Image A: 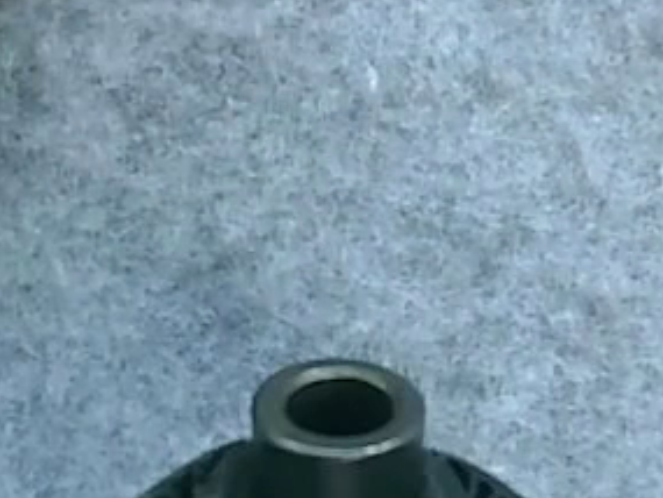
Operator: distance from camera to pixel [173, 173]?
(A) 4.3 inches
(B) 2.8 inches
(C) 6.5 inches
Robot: C
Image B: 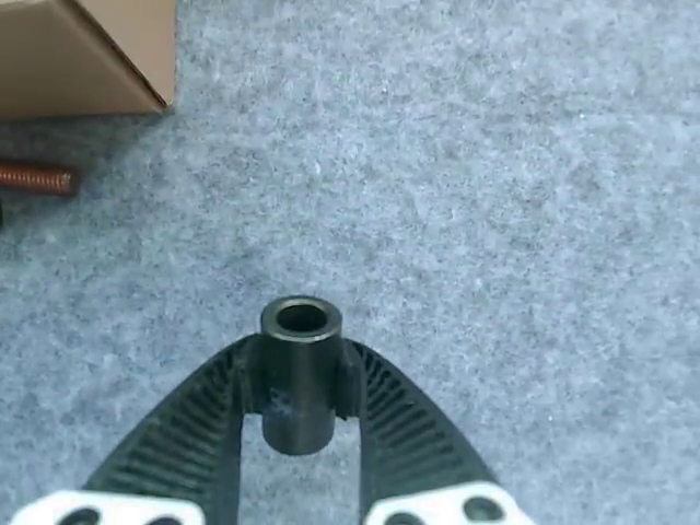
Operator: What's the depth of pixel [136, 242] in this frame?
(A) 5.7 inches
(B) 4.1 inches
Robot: A
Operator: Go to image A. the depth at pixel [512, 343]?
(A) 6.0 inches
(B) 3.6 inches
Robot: A
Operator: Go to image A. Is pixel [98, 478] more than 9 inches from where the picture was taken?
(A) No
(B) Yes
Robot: A
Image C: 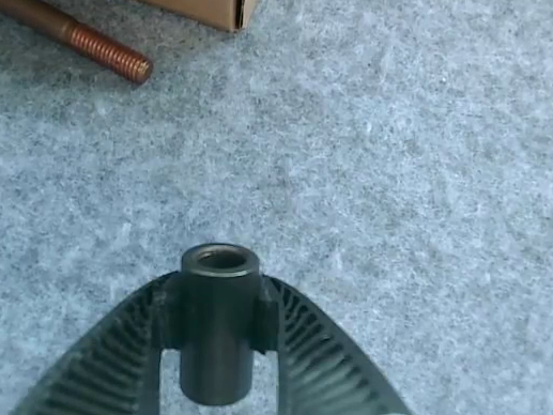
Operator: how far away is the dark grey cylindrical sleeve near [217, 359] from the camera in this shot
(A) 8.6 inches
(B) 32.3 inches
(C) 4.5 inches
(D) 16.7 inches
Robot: C
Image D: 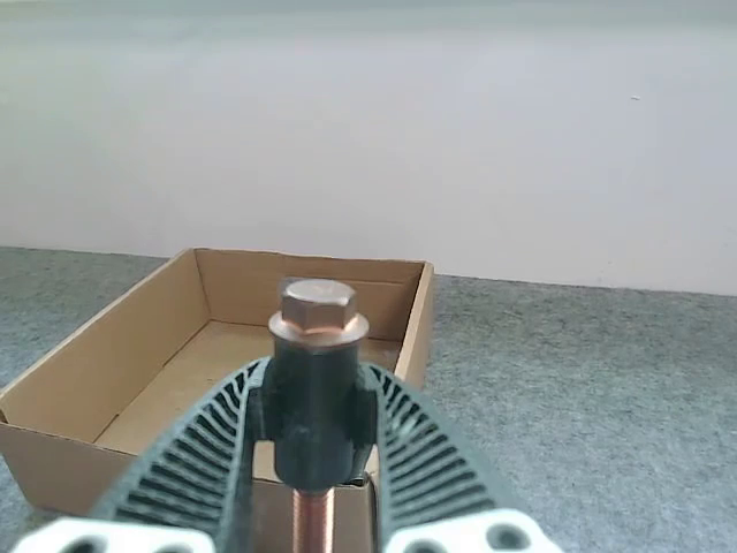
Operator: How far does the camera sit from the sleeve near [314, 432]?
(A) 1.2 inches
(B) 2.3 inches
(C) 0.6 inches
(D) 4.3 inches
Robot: D
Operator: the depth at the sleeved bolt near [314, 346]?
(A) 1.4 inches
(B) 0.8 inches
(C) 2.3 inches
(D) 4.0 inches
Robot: D
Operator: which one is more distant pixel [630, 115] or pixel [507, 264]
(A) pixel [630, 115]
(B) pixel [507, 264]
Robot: B
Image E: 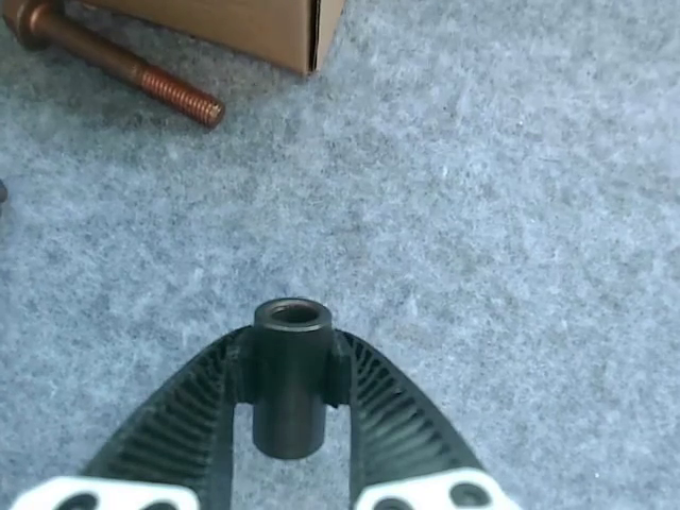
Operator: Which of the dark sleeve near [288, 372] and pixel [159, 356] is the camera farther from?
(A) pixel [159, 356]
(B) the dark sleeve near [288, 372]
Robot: A
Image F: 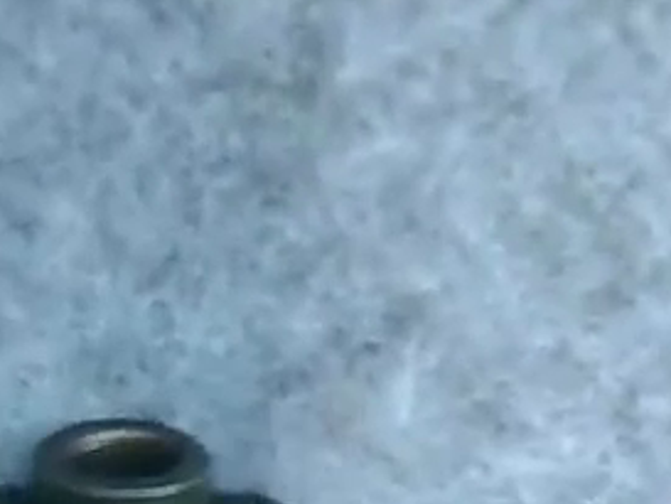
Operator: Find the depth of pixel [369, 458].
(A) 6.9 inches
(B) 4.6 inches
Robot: B
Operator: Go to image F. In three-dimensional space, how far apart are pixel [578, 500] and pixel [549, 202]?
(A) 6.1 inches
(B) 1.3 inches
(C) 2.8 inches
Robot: B
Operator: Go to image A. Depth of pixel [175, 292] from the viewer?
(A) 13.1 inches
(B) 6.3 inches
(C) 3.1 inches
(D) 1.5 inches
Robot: B
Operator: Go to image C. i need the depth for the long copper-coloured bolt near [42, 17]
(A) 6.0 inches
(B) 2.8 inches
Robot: A
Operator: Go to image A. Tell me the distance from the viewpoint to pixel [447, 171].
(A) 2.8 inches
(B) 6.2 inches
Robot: B
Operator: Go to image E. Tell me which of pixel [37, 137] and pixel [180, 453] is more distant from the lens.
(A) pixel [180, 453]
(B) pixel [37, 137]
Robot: B
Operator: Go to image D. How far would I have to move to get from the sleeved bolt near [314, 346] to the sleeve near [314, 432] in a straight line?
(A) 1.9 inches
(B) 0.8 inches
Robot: B
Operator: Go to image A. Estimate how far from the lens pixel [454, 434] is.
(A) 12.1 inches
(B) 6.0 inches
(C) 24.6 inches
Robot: B
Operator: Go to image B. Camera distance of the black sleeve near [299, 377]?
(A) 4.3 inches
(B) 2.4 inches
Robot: A
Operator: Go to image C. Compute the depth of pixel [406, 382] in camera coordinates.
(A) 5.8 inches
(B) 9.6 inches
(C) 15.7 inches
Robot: A
